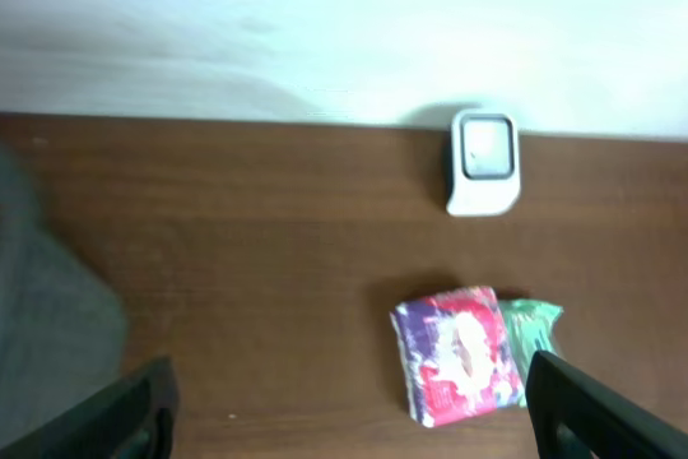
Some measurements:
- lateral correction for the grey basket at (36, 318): Left: 9.0 inches.
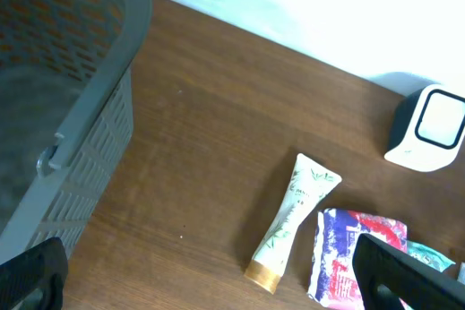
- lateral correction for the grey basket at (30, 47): Left: 10.1 inches.
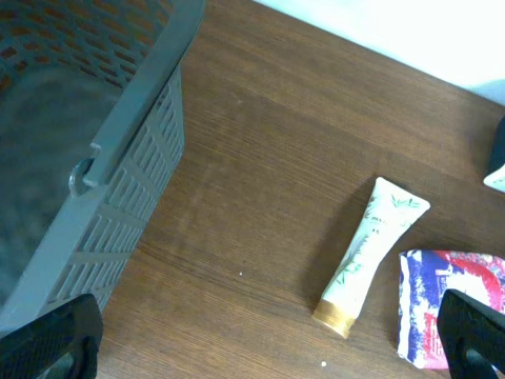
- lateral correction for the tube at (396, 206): Right: 6.5 inches.
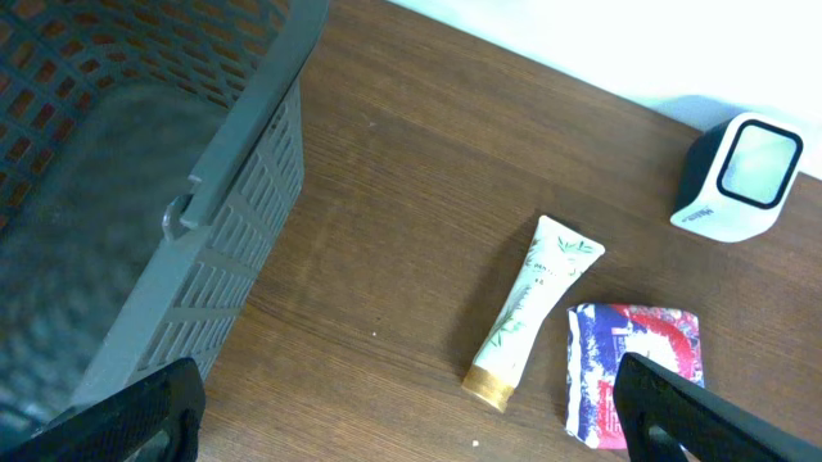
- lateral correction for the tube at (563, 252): Right: 6.5 inches.
